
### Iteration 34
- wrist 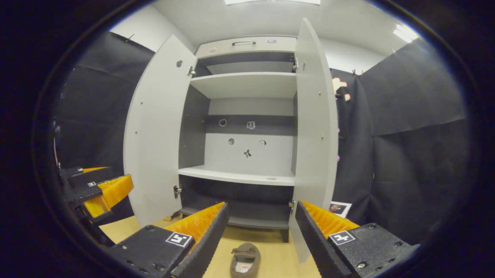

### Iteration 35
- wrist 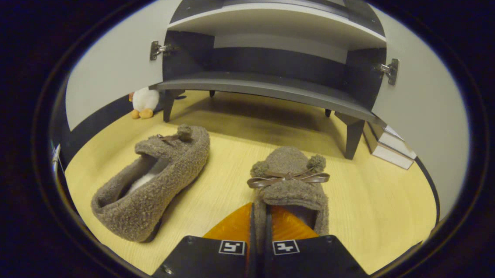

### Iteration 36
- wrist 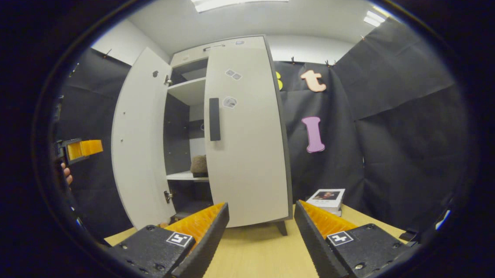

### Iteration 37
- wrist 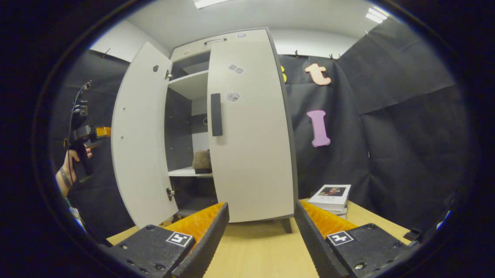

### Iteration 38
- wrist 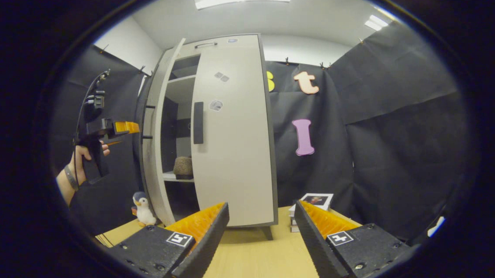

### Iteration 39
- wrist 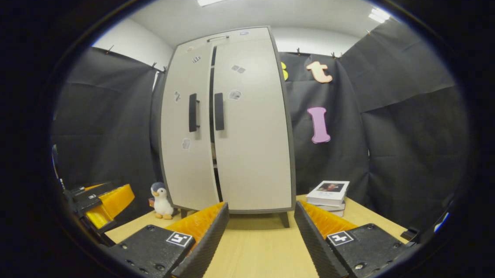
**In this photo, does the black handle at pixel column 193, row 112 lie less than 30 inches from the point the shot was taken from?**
yes

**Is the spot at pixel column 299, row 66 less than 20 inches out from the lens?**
no

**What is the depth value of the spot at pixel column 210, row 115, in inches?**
approximately 18.2 inches

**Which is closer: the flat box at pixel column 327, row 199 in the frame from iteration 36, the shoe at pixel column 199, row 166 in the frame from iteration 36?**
the shoe

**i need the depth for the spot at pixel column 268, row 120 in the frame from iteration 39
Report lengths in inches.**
approximately 17.4 inches

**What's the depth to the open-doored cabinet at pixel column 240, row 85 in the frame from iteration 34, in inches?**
approximately 23.8 inches

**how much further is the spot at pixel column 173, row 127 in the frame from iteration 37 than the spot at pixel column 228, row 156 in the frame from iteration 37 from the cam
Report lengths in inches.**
approximately 6.5 inches

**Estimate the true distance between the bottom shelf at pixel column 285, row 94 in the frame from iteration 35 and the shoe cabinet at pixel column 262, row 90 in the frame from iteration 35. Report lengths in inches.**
approximately 1.4 inches

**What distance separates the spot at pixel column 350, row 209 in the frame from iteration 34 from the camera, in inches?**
approximately 30.8 inches

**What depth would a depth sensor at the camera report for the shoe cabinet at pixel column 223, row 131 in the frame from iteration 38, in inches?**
approximately 16.9 inches

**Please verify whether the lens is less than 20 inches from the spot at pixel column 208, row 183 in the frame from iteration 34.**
no

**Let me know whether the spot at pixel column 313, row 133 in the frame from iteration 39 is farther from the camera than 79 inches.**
no

